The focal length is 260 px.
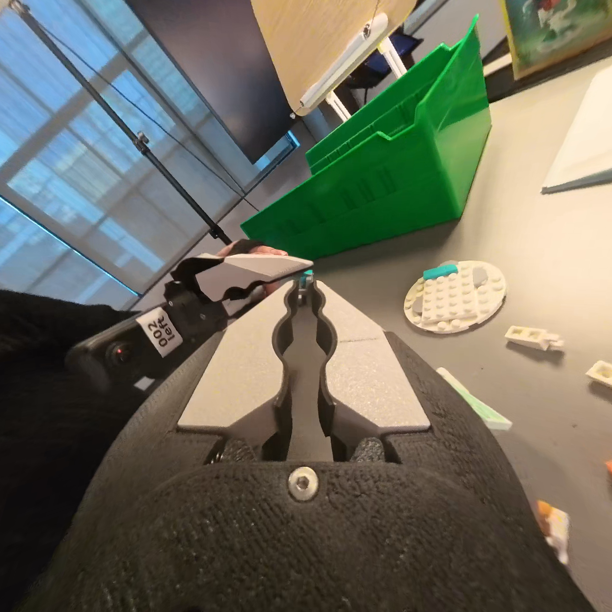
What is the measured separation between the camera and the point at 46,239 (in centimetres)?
230.3

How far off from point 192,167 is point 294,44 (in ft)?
7.995

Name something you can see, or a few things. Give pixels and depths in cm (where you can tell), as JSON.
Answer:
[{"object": "green bin", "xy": [381, 185], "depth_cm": 23.4}, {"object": "teal-edged strip", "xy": [473, 400]}, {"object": "white round plate", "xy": [490, 309], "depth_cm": 15.1}]

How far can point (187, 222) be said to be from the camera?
2.611 meters

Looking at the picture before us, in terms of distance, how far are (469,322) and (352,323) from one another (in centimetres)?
9.8

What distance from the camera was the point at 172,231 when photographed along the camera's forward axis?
259.4cm

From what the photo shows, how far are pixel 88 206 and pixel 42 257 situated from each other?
0.628m

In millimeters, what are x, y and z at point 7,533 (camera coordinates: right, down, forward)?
(-184, 141, 159)

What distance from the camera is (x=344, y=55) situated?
1.231 ft

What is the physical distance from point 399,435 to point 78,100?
3210 mm

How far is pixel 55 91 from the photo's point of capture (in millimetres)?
2011

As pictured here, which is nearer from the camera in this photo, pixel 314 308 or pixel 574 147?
pixel 314 308

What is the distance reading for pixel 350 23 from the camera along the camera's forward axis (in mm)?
362

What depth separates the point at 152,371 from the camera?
207 millimetres

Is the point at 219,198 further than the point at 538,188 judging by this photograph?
Yes

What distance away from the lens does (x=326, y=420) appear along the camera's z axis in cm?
7.7

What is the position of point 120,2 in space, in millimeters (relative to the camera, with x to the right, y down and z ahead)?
(-1422, -2330, 1973)

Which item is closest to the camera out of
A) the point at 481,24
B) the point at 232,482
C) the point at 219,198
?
the point at 232,482
